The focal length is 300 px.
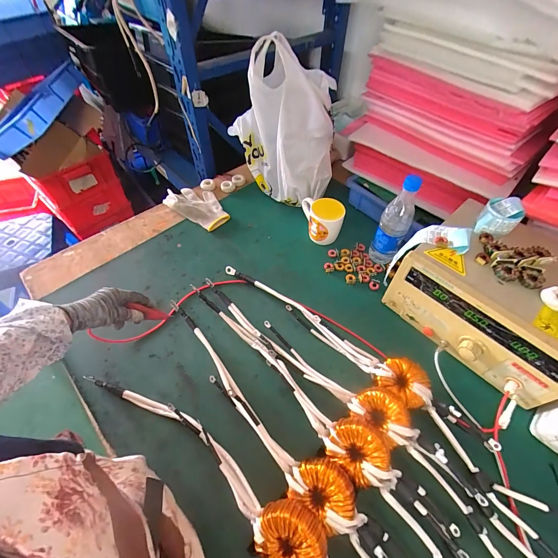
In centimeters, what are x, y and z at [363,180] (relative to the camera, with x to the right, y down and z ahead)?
(23.2, -26.9, 81.5)

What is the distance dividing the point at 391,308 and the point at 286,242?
0.308m

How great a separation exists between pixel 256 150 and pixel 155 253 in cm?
37.1

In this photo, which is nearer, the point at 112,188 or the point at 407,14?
the point at 407,14

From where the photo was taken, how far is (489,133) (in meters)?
0.636

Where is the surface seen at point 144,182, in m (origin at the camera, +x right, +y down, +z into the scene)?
(-0.730, -0.523, 1.610)

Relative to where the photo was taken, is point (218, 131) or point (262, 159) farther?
point (218, 131)

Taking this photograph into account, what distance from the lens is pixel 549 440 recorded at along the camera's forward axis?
50.1cm

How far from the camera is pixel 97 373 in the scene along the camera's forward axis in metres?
0.576

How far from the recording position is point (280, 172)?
2.486 ft

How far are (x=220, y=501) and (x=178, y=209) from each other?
0.682 meters

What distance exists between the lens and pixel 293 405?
54.1 centimetres

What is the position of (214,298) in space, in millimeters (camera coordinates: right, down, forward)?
(-145, 44, 663)

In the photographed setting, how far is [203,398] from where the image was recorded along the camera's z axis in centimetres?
54.8

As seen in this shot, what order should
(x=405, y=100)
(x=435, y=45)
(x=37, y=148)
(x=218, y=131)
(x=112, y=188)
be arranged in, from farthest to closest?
(x=112, y=188), (x=37, y=148), (x=218, y=131), (x=405, y=100), (x=435, y=45)

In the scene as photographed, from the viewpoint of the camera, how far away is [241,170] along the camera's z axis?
0.971 m

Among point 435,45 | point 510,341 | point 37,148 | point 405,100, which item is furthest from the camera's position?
point 37,148

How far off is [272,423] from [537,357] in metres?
0.447

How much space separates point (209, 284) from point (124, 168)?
4.491 ft

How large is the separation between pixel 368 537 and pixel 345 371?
25.0cm

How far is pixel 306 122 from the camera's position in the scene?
69.9cm

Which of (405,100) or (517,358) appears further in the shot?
(405,100)

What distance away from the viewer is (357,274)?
0.726m
